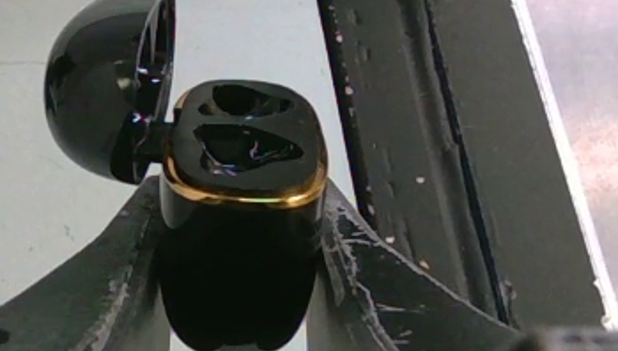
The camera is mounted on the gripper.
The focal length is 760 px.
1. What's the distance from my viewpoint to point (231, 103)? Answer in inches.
4.3in
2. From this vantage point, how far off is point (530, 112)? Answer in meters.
0.446m
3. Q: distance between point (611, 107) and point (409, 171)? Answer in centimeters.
14.3cm
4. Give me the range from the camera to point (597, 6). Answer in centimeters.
49.0cm
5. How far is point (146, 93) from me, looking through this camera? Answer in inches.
4.0in
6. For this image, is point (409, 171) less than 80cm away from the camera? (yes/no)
yes
